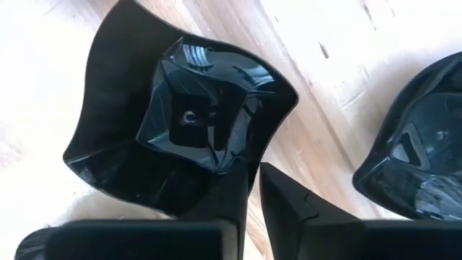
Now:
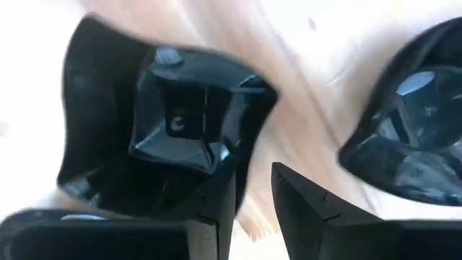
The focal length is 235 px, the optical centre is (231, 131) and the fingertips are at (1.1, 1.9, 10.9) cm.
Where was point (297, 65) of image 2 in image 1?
[310, 89]
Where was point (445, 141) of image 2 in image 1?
[459, 165]
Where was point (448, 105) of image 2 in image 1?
[459, 131]
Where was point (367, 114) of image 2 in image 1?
[382, 138]
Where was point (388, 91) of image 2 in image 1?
[402, 115]
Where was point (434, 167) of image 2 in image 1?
[451, 193]
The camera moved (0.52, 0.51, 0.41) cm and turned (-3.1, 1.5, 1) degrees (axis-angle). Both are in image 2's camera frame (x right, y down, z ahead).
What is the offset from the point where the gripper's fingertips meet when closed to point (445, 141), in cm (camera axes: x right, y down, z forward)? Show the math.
In image 1: (459, 165)
Lens distortion: small
Corrected for the turn = (459, 165) rotated by (3.1, -1.5, -1) degrees = (447, 148)
Shift in y = 148 - 141 = 7 px, too small to triangulate
Depth ≈ 10.6 cm
Right of the camera ≈ 9.8 cm
Down from the camera ≈ 0.4 cm
From the fingertips = (right, down, depth) - fingertips = (9.8, 0.4, 10.6) - (1.1, 1.9, 10.9) = (8.7, -1.5, -0.3) cm
Between the fingers? no
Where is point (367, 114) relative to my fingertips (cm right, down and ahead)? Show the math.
In image 1: (382, 138)
Lens distortion: small
Corrected for the turn = (382, 138) rotated by (3.1, -1.5, -1) degrees = (373, 123)
Shift in y = 123 - 114 = 9 px, too small to triangulate
Depth ≈ 11.0 cm
Right of the camera = (x - centre x) × depth / focal length = (367 - 231) × 11.0 / 235 = 6.4 cm
Down from the camera = (y - centre y) × depth / focal length = (114 - 131) × 11.0 / 235 = -0.8 cm
From the fingertips = (right, down, depth) - fingertips = (6.4, -0.8, 11.0) - (1.1, 1.9, 10.9) = (5.3, -2.7, 0.1) cm
Between the fingers? no
